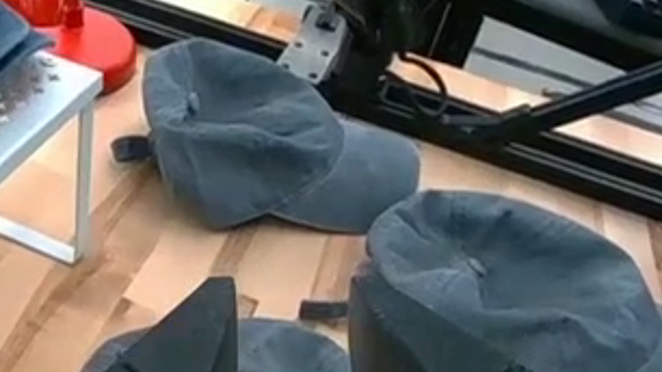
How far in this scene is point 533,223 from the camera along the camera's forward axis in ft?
1.894

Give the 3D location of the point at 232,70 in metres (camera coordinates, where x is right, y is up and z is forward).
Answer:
(-0.090, 0.104, 0.624)

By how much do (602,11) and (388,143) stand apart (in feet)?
1.592

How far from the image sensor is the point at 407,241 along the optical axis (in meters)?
0.551

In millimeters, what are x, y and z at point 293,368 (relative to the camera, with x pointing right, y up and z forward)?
(-24, -110, 425)

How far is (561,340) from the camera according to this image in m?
0.488

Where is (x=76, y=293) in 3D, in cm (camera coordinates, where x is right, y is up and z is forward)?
(-17.5, -7.4, 46.3)

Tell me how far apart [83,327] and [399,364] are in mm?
406

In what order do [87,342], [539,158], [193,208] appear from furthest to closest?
1. [539,158]
2. [193,208]
3. [87,342]

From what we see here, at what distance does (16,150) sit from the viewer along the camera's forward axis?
33.0cm

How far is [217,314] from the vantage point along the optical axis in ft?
0.291

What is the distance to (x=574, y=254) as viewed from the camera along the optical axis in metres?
0.566

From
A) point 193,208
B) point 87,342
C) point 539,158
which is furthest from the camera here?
point 539,158

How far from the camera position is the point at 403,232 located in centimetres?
55.3

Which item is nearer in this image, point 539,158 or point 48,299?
point 48,299

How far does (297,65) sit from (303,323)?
0.324 metres

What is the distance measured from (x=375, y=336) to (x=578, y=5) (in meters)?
0.964

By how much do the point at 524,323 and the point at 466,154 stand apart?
271mm

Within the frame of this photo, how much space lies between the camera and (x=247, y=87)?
620mm

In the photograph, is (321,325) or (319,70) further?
(319,70)

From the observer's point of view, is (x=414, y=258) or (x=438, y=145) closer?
(x=414, y=258)

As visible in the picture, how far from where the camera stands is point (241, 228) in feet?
1.827

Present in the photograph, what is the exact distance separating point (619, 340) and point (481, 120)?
27.9 centimetres
